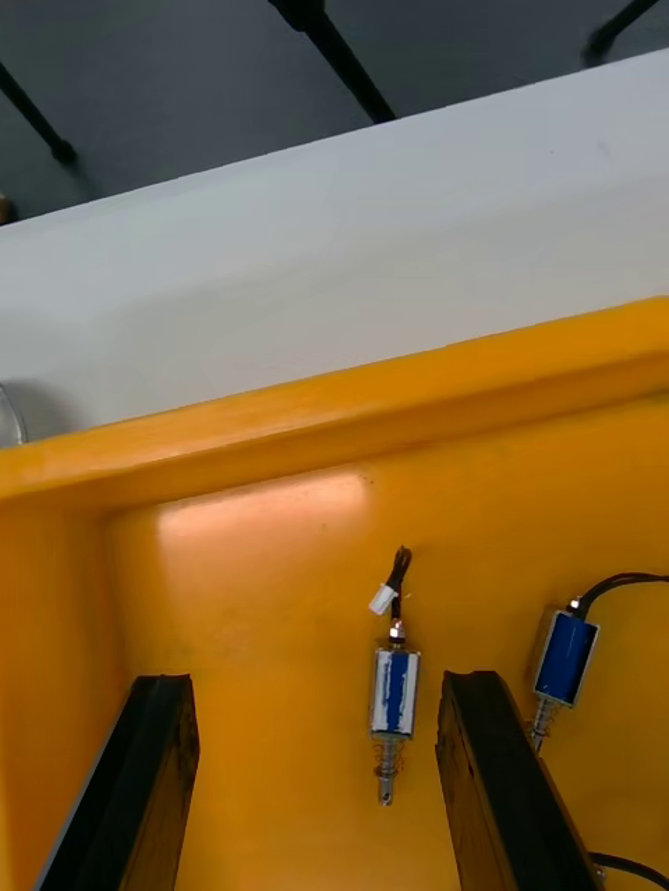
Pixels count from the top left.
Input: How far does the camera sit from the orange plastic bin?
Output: 0.219m
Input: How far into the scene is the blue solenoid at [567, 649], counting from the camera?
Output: 0.185m
